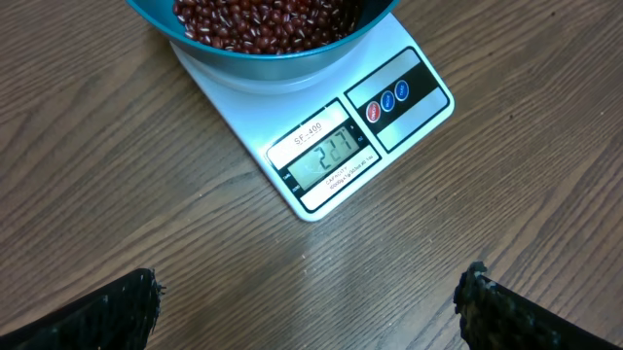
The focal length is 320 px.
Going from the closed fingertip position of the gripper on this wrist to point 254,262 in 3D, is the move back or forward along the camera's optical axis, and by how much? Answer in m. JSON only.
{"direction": "forward", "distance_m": 0.131}

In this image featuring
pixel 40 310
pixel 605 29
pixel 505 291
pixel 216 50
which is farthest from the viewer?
pixel 605 29

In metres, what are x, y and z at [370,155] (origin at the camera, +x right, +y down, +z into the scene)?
(0.042, -0.015, 0.231)

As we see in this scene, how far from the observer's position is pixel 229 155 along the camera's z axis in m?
0.237

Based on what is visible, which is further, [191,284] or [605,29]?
[605,29]

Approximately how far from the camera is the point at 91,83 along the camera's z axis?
23.5 centimetres

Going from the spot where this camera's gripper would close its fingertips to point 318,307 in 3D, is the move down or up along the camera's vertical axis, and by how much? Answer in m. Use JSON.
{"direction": "down", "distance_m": 0.061}

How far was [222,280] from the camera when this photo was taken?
0.223m

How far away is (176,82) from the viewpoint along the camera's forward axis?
0.793ft

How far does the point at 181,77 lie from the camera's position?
243mm

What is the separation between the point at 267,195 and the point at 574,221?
250 millimetres

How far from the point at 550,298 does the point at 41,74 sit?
42.4 centimetres

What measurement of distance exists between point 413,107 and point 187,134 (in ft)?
0.563

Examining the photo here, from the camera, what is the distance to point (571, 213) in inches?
10.11

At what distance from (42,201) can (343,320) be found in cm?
22.8

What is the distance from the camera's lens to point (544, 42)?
11.02 inches

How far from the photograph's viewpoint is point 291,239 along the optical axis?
0.232m

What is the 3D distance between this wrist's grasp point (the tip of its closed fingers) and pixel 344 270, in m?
0.143

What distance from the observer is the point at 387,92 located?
237 millimetres

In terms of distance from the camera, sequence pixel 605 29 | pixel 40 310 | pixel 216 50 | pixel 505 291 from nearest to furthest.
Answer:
1. pixel 505 291
2. pixel 216 50
3. pixel 40 310
4. pixel 605 29

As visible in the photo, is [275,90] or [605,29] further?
[605,29]

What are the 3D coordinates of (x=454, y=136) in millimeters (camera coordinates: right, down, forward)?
(115, -32, 257)

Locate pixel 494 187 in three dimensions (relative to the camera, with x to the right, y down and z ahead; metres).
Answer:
(0.146, 0.009, 0.254)

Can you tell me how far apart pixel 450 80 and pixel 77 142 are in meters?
0.295

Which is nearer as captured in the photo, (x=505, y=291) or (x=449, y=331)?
(x=505, y=291)

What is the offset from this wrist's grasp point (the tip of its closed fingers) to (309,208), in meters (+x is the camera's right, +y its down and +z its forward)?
(-0.002, -0.011, 0.126)

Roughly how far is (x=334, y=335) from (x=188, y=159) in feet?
0.544
